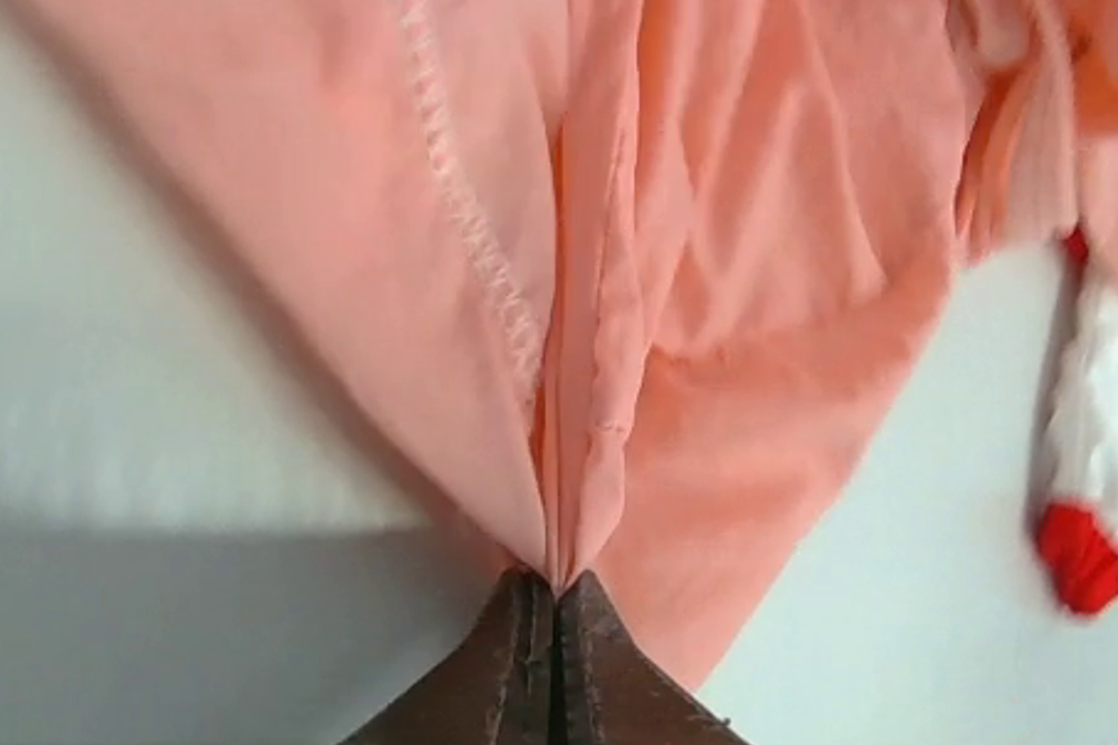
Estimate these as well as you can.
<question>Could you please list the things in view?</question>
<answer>There is a peach-pink piece of fabric, a pair of dark gripper jaws, a red and white soft-looking item, and a pale surface beneath them.</answer>
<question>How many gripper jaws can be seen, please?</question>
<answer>Two gripper jaws can be seen.</answer>
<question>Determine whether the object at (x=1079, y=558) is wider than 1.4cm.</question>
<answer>yes</answer>
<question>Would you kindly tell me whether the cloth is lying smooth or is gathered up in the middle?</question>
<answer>The cloth is gathered into folds in the middle, where it is being pinched.</answer>
